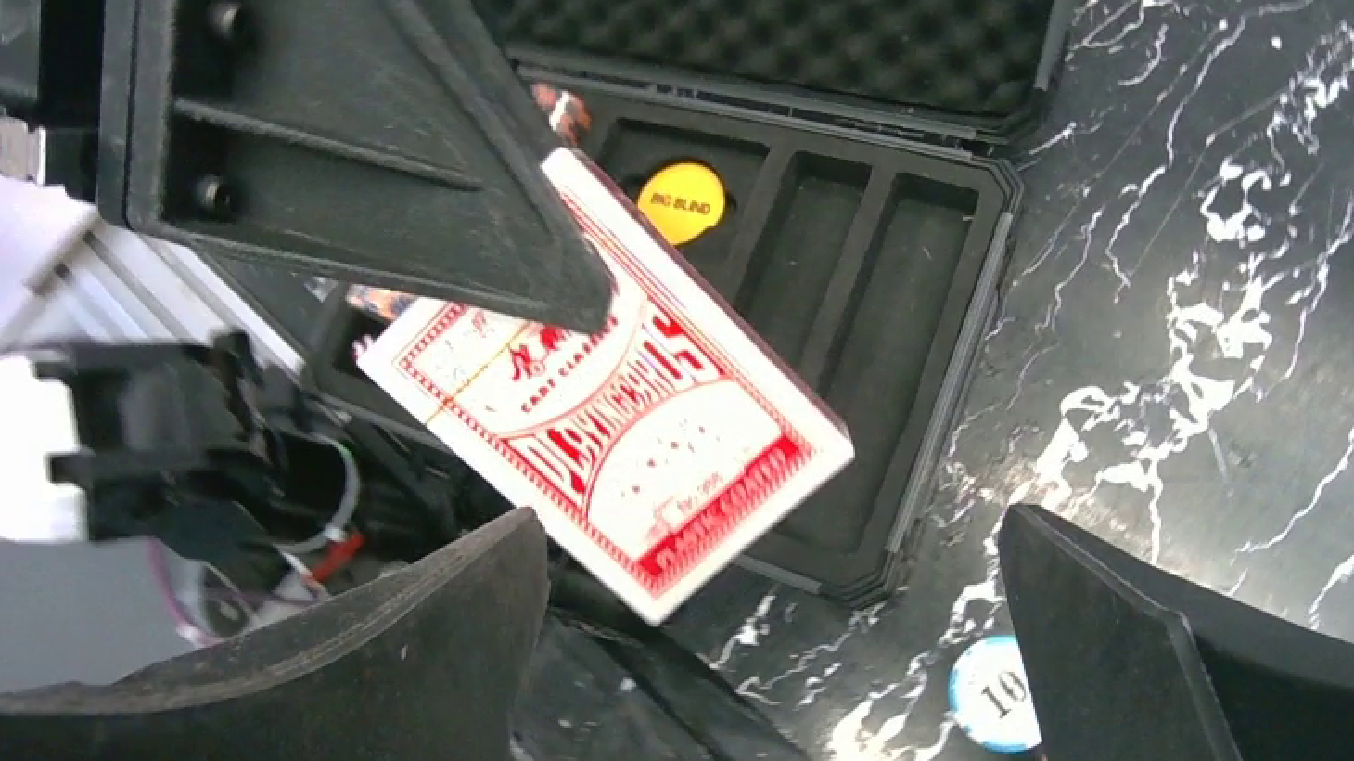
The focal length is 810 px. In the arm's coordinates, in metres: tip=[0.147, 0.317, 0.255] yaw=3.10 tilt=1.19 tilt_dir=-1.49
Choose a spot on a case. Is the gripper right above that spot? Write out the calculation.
Case: at (1000, 245)
Going straight down, the gripper lands at: (920, 610)
Error right in the picture ≈ 0.050 m
Error up in the picture ≈ 0.149 m
Picture right, in the arm's axes = (cos(yaw), sin(yaw)) = (cos(3.10), sin(3.10)) = (-0.999, 0.042)
Picture up, in the arm's axes = (-sin(yaw), cos(yaw)) = (-0.042, -0.999)
Move = error right × picture right + error up × picture up = 0.050 × (-0.999, 0.042) + 0.149 × (-0.042, -0.999) = (-0.056, -0.147) m
Target = tip + move = (0.147, 0.317) + (-0.056, -0.147) = (0.091, 0.170) m
Distance to move = √((-0.056)² + (-0.147)²) = 0.157 m
Lined up (within 0.02 m)? 0.157 ≥ 0.02, so no
